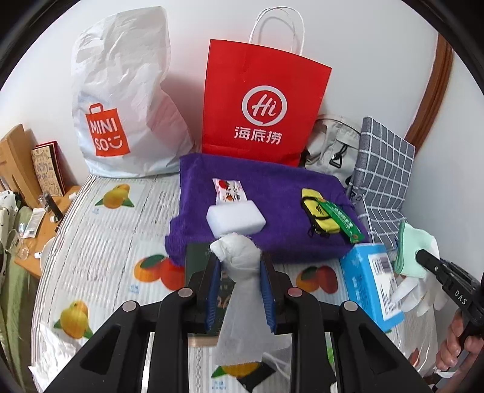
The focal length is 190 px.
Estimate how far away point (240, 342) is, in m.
0.10
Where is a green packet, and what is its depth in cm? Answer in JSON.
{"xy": [341, 219], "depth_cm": 31.7}
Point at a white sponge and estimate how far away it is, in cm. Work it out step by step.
Position in the image: (239, 217)
Opposite edges: (207, 222), (262, 215)
Size in the image = √((262 − 207)² + (222 − 215)²) = 55 px
True size ≈ 8.7 cm
Depth = focal length × true size ÷ size in the image = 190 × 8.7 ÷ 55 = 30.1 cm
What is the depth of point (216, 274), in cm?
9.7
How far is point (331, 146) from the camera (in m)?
0.39
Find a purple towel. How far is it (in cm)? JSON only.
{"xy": [274, 186], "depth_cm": 38.7}
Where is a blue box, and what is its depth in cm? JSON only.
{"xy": [370, 281], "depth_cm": 21.5}
